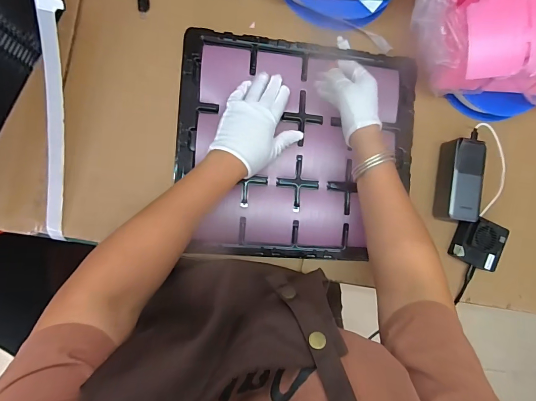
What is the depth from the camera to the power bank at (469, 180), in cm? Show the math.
Edges: (471, 139), (462, 221)
True size across the line of sight ≈ 13.6 cm
Apparent size = √((471 − 462)² + (221 − 139)²) = 82 px
Focal length ≈ 330 px
Distance = focal length × true size ÷ apparent size = 330 × 13.6 ÷ 82 = 54.7 cm
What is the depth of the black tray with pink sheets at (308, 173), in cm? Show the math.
Edges: (175, 144), (412, 144)
True size across the line of sight ≈ 37.5 cm
Apparent size = 412 − 175 = 237 px
Distance = focal length × true size ÷ apparent size = 330 × 37.5 ÷ 237 = 52.2 cm
